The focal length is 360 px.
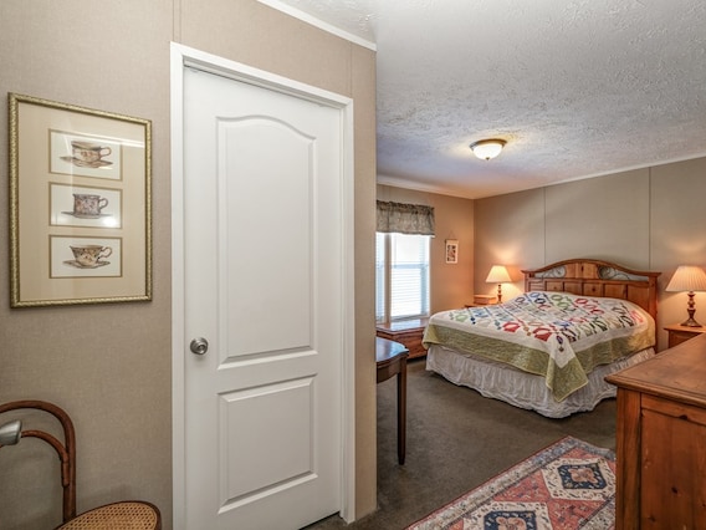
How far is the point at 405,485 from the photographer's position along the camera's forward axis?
2.15 m

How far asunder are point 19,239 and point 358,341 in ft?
4.40

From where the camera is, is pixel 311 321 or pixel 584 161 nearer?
pixel 311 321

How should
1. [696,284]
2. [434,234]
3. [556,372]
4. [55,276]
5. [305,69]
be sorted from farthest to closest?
[434,234] → [696,284] → [556,372] → [305,69] → [55,276]

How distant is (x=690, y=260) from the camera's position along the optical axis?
379 cm

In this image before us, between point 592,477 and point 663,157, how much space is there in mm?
3572

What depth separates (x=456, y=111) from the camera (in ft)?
9.07

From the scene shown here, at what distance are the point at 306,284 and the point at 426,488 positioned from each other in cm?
143

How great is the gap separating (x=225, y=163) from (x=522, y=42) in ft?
5.38

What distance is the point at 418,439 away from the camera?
2.70 meters

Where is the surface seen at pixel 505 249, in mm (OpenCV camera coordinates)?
(2402, -244, 5625)

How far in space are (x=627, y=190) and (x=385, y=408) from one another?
12.7ft

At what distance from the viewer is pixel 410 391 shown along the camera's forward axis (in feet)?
12.2

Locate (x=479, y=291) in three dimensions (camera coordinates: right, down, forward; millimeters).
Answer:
(2126, 448, 6021)

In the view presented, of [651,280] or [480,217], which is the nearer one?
[651,280]

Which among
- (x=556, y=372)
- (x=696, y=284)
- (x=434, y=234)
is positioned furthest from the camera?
(x=434, y=234)

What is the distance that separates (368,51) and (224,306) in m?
1.47

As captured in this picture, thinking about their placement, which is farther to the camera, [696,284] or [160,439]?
[696,284]

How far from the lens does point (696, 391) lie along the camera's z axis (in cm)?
117

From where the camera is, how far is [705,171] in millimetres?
3700

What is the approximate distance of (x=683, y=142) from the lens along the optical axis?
3353mm

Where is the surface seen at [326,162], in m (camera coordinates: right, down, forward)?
(-0.13, -0.50, 1.80)

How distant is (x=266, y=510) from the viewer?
166cm
